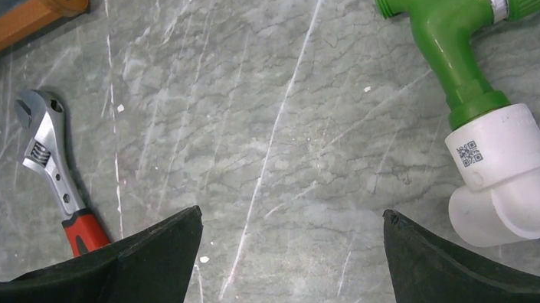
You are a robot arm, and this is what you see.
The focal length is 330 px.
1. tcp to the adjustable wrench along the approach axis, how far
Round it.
6 inches
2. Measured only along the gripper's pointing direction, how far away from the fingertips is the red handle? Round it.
2 inches
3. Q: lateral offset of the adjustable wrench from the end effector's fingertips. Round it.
left: 9 inches
